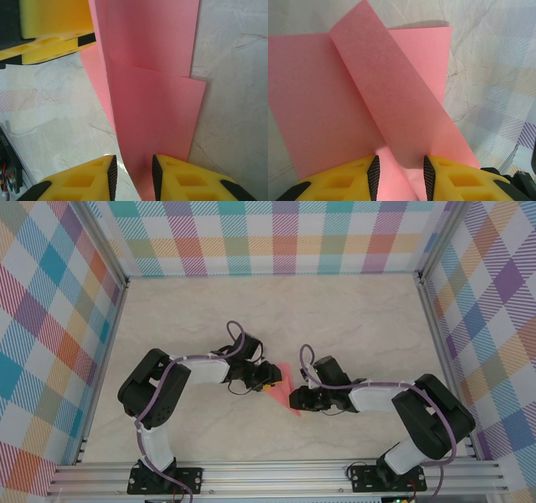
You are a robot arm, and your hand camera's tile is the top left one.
To reach the layered paper at (155, 104), the hand has to go right.
Moving straight along its axis, the tool tip reaches the level of the layered paper at (155, 104) after 0.3 in.
